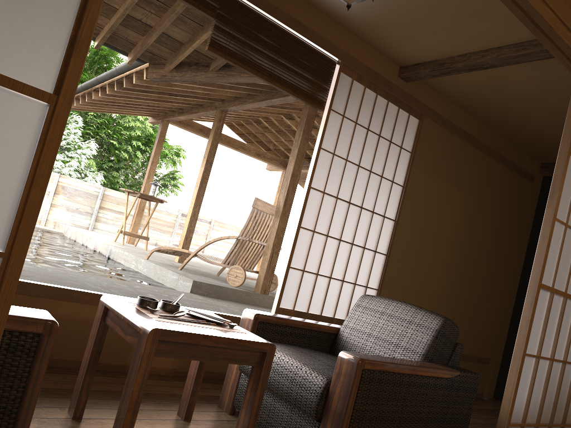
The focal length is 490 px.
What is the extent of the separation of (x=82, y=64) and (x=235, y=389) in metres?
1.96

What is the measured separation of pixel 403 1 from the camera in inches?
116

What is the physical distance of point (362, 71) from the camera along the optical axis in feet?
11.8

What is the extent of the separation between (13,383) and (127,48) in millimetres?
3652

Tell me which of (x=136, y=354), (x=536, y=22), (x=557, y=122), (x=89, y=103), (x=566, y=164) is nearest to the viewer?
(x=136, y=354)

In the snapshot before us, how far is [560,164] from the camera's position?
210 cm

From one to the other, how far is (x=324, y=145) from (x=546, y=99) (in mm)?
4830

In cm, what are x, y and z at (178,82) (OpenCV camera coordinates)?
(-97, -128, 447)

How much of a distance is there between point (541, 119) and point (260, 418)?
337cm

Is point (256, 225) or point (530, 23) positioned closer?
point (530, 23)

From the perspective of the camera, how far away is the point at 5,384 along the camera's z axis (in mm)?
1201

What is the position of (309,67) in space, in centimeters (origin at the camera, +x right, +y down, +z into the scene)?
(16, -108, 339)

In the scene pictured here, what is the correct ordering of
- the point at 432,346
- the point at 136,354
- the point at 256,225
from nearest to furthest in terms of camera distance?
the point at 136,354 → the point at 432,346 → the point at 256,225

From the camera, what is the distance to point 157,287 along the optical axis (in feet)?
12.6

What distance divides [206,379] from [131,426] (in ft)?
4.71

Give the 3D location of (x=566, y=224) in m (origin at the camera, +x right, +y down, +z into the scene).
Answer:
(1.24, 0.00, 2.17)

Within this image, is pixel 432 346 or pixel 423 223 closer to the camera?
pixel 432 346

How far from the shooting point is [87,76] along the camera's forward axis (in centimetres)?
1584

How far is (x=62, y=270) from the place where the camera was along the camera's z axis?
3.37 metres

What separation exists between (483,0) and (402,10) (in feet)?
1.60

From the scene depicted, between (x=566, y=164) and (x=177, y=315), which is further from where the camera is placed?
(x=566, y=164)

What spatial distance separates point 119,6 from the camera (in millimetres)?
3774

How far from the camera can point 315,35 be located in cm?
330
